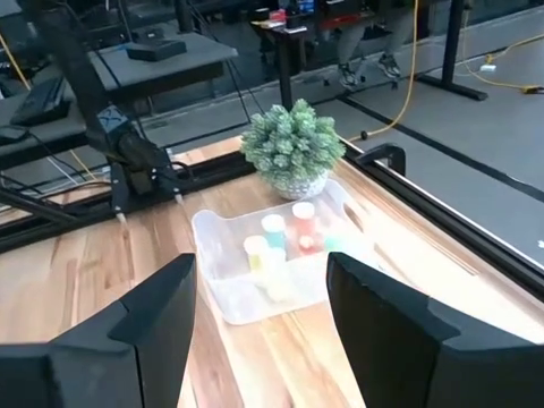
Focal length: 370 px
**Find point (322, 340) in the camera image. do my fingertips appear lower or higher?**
The fingertips are higher in the camera image.

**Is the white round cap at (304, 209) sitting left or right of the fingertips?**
Right, I think.

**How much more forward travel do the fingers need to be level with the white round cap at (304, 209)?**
About 34.2 cm, forward only.

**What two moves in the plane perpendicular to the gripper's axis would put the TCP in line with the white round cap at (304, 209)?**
It's 8.0 cm to the right and 11.7 cm down.

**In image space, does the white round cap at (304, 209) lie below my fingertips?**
No.

